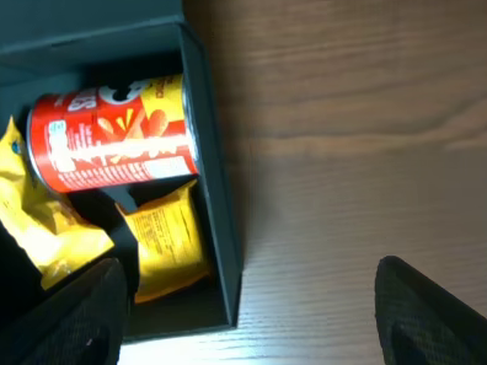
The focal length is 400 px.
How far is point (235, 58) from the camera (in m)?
0.302
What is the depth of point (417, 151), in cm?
30.2
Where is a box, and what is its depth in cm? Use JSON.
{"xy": [22, 10], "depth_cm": 23.9}
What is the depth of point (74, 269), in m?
0.287
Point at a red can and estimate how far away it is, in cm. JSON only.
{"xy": [110, 138], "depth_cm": 23.7}
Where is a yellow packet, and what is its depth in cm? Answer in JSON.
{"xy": [162, 224], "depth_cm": 27.4}
